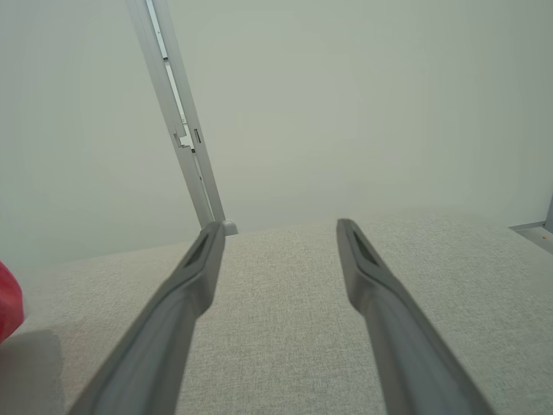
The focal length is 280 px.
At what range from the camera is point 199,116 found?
0.677 meters

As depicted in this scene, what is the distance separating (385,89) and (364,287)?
696 millimetres

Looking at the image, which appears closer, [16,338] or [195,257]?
[195,257]

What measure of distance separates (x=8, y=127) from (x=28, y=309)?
54.6 centimetres

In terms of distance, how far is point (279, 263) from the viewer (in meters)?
0.364

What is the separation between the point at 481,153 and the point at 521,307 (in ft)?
2.043

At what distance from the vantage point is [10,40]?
57.5 centimetres

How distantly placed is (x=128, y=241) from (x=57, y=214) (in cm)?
19.6

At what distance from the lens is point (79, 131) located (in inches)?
26.16

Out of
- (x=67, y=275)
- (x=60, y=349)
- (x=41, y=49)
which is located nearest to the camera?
(x=60, y=349)

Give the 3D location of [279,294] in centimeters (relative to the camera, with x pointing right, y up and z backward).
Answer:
(0.3, -9.6, -31.2)

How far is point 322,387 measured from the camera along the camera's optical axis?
0.215m

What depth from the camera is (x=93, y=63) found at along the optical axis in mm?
606

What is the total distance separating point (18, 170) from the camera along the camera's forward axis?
0.694 meters

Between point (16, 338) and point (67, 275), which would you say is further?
point (67, 275)

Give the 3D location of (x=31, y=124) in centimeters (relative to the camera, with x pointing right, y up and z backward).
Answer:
(-58.7, 20.0, -64.9)

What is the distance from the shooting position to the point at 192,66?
2.073 feet

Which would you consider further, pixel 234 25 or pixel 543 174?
pixel 543 174

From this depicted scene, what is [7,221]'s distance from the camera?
750 mm

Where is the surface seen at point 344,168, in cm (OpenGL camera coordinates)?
(17.6, 10.1, -74.4)

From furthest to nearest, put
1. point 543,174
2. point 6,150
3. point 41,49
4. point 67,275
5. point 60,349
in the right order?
point 543,174
point 6,150
point 41,49
point 67,275
point 60,349

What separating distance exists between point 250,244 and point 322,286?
0.150 meters

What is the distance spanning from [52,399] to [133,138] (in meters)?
0.578
